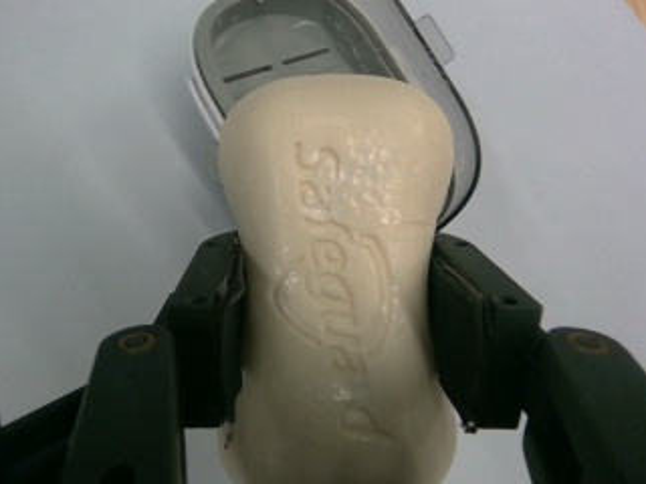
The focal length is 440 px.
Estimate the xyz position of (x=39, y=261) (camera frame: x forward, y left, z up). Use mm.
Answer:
(187, 127, -9)

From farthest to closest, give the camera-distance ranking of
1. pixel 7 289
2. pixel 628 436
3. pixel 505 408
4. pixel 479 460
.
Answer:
pixel 479 460 > pixel 7 289 > pixel 505 408 > pixel 628 436

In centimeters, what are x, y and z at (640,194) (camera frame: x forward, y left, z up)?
(25.2, -17.5, 2.6)

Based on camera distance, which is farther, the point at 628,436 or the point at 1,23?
the point at 1,23

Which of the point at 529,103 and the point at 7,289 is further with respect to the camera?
the point at 529,103

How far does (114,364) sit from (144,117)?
0.17m

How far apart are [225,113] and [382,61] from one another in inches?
3.07

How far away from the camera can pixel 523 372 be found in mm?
73

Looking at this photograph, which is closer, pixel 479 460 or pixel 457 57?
pixel 479 460

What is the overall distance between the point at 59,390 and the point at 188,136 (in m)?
0.13

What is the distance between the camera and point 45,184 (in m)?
0.19

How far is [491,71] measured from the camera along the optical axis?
24.5 cm

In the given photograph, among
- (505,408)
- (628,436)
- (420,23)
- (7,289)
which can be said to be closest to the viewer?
(628,436)

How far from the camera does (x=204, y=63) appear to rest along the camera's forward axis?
0.16 m

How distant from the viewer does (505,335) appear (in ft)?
0.23

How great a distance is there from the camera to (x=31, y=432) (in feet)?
0.19

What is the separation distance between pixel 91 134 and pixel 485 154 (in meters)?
0.20

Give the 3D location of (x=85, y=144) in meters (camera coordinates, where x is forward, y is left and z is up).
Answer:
(0.199, 0.112, 0.046)

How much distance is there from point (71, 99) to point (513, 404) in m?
0.22

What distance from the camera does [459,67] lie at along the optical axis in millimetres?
242

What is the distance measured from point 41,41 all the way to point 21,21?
1.4 centimetres

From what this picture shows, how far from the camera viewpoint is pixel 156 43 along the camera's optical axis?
0.21m

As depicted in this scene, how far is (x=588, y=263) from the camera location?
0.24m
